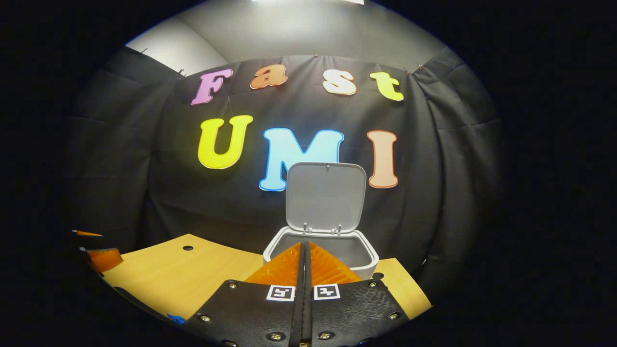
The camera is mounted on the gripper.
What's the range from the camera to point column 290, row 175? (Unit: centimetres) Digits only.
36
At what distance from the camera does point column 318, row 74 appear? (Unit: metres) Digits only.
0.66
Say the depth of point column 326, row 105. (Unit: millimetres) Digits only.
642
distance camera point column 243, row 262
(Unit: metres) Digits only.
0.49
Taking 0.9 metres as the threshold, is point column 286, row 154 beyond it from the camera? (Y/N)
N.
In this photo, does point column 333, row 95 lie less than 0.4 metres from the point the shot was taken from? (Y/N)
N.
